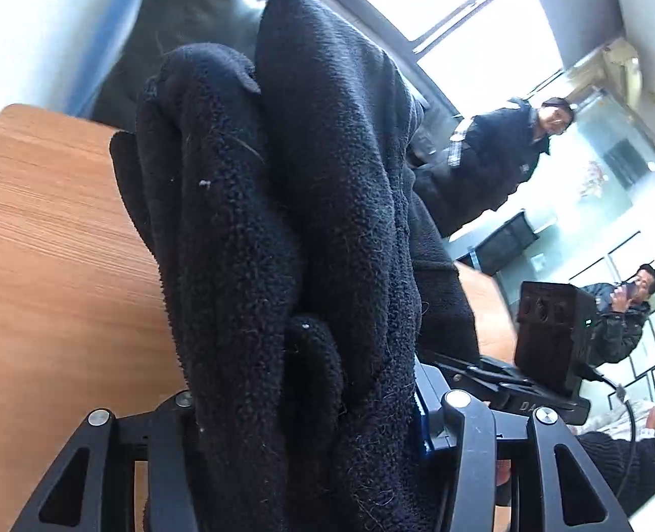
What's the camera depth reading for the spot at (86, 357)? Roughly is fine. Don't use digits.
Seventeen centimetres
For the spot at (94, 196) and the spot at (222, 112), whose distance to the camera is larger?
The spot at (94, 196)
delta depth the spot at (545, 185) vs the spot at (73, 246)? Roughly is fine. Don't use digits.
One hundred fifty-four centimetres
